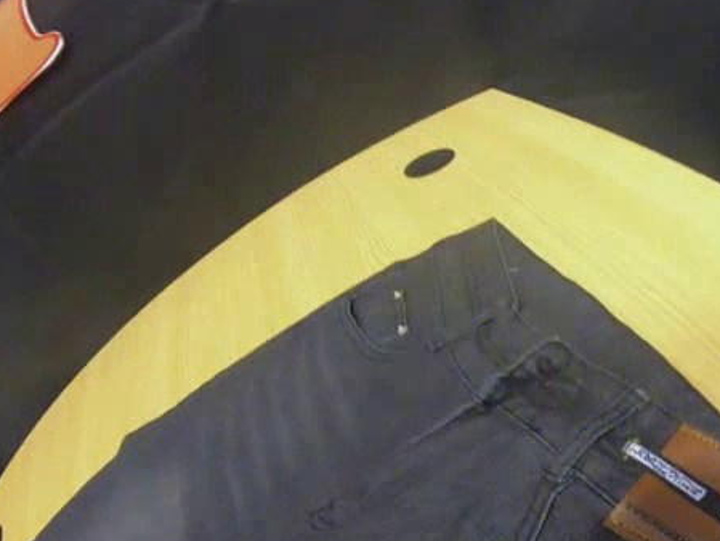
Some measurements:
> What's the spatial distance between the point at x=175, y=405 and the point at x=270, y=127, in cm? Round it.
It's about 36 centimetres.
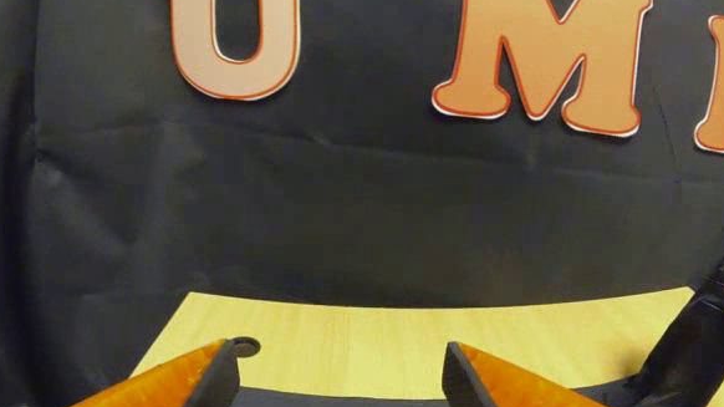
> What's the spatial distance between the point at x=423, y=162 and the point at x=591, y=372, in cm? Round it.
It's about 51 centimetres.
